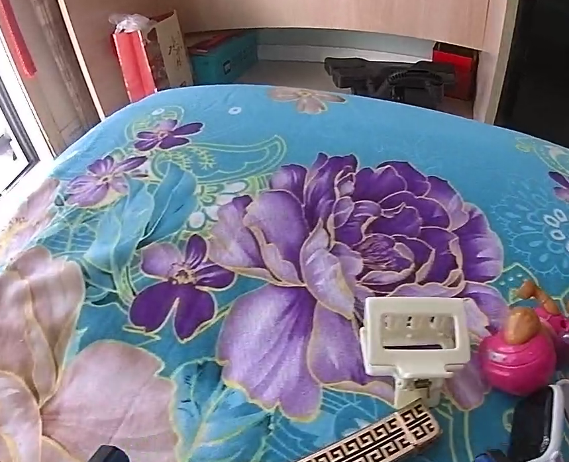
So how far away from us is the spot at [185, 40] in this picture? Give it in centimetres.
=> 142.3cm
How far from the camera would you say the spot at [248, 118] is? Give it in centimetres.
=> 38.6cm
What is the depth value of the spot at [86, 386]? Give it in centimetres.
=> 19.7cm
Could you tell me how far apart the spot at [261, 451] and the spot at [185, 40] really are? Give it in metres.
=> 1.563m
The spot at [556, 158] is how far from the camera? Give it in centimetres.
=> 31.0cm
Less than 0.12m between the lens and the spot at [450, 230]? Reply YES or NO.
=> NO
